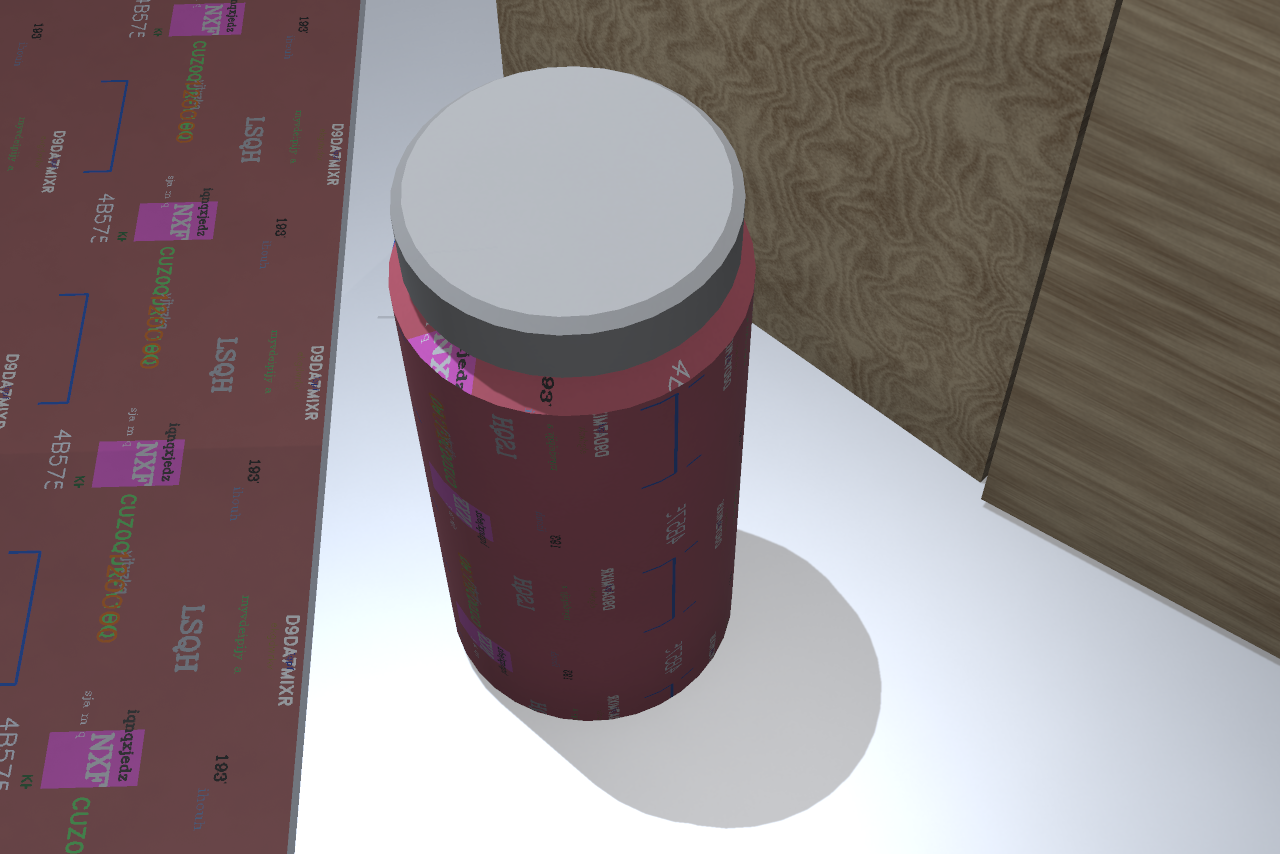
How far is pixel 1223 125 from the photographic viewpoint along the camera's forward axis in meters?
0.293

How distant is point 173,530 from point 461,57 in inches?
38.67

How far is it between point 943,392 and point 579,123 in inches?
5.66

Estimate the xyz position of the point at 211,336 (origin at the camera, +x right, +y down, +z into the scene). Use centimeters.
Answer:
(-36.4, -7.7, 151.6)

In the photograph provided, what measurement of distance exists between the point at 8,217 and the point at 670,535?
140.5cm

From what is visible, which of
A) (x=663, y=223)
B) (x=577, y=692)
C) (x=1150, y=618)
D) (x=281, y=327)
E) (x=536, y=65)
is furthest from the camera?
(x=281, y=327)

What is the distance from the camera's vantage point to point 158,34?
5.648 ft

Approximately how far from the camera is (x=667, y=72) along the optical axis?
1.315 ft

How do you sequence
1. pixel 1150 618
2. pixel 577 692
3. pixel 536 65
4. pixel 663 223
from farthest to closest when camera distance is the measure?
1. pixel 536 65
2. pixel 1150 618
3. pixel 577 692
4. pixel 663 223

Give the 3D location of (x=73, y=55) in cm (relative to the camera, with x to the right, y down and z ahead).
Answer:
(-54.2, -35.5, 170.7)

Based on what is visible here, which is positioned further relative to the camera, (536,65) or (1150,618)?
(536,65)

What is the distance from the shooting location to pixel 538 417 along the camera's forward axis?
0.285 m

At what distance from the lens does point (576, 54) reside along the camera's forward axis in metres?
0.423

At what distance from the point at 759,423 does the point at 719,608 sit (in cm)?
7.0

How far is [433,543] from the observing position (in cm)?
41.0

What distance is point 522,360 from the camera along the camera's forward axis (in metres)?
0.277

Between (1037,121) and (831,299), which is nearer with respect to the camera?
(1037,121)

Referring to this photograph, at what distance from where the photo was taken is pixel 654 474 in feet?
0.998

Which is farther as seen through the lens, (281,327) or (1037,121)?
(281,327)

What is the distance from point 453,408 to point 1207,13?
5.32 inches

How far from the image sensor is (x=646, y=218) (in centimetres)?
28.1

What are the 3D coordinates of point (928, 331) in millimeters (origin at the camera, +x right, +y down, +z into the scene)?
(64, -21, 394)

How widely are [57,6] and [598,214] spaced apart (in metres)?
1.613
